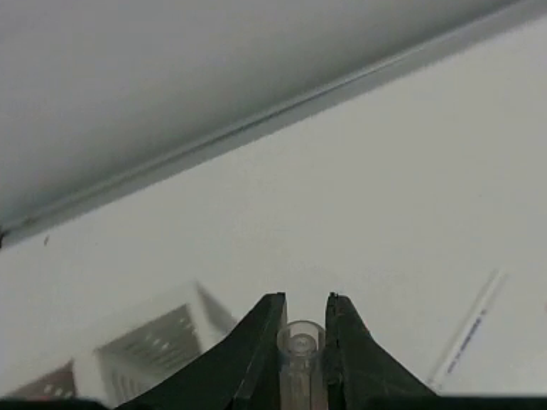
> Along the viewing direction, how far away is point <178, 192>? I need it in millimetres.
It's roughly 632mm from the lens.
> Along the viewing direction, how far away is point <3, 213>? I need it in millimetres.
It's roughly 717mm from the lens.
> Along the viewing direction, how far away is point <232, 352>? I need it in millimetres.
It's roughly 100mm from the lens.
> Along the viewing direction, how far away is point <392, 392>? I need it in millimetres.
It's roughly 79mm from the lens.
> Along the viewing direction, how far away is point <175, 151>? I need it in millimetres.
It's roughly 692mm from the lens.
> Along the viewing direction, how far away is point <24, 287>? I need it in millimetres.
It's roughly 626mm from the lens.
